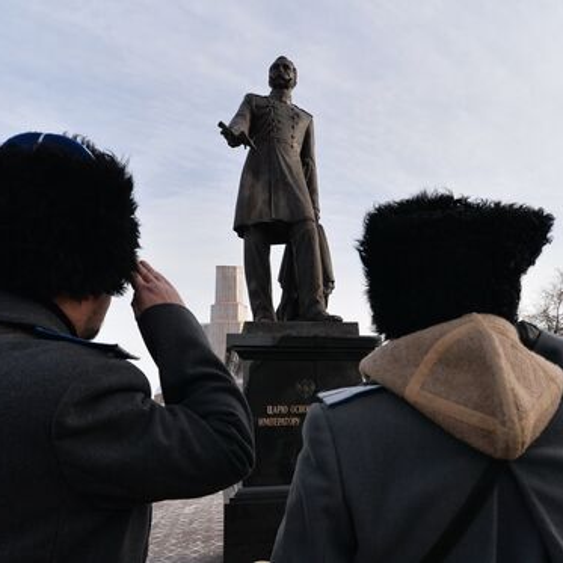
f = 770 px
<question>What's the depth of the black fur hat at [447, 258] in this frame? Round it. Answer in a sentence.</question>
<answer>The black fur hat at [447, 258] sits 4 ft from the camera.</answer>
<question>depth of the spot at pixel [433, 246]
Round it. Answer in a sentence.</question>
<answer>The distance between the lens and the spot at pixel [433, 246] is 4 ft.</answer>
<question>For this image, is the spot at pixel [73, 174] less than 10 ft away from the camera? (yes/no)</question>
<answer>Yes</answer>
